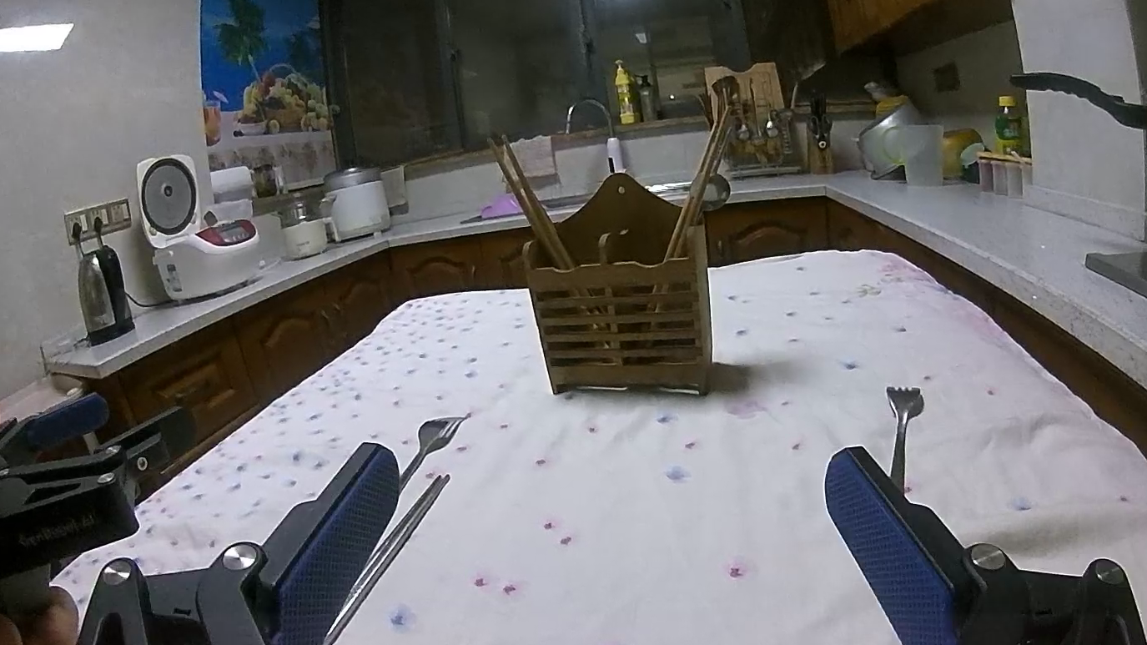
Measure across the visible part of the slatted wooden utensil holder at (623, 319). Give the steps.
Actual span ≈ 19.1 cm
Edges: (610, 177), (622, 387)
Span in the image = √((622 − 610)² + (387 − 177)²) = 210 px
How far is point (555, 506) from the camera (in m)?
0.30
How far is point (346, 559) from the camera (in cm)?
7.6
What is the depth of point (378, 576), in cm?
24.7
